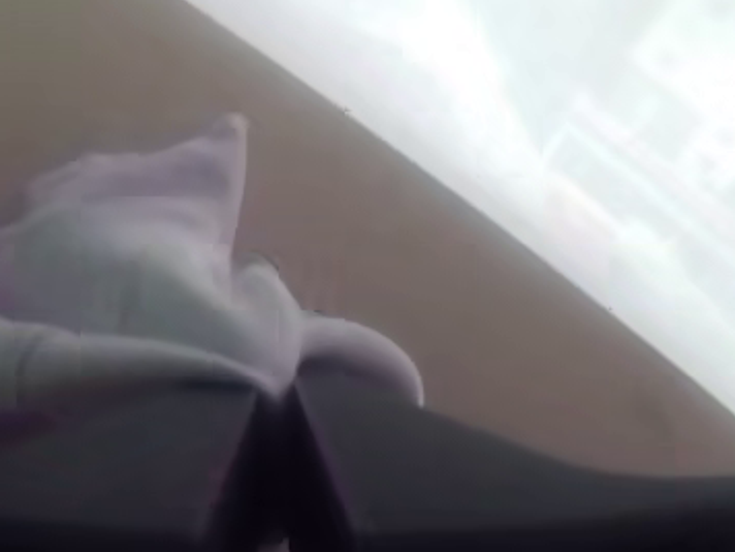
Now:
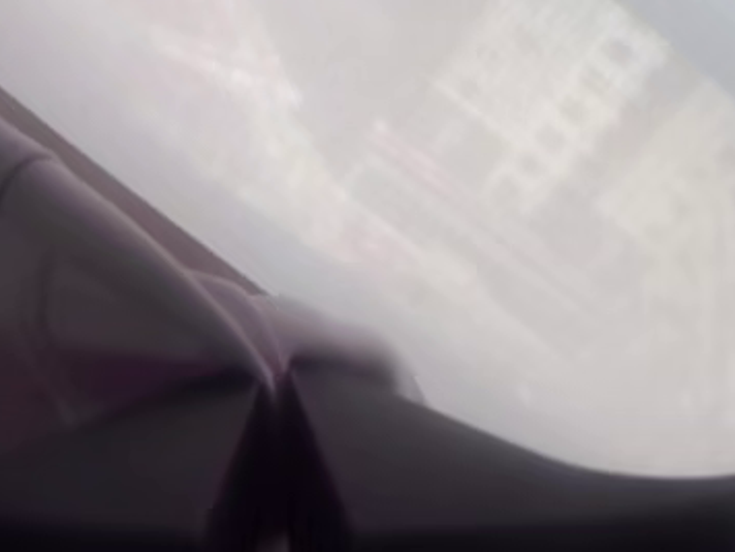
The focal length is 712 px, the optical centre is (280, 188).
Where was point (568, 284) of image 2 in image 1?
out of view
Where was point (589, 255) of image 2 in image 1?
out of view
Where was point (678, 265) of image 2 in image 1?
out of view
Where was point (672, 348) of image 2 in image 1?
out of view
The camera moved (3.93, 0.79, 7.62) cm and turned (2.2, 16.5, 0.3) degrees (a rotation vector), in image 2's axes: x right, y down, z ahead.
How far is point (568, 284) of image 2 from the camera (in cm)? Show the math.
In image 1: out of view, so can't triangulate
Estimated depth ≈ 45.4 cm
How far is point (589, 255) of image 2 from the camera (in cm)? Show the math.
In image 1: out of view, so can't triangulate
Estimated depth ≈ 45.6 cm
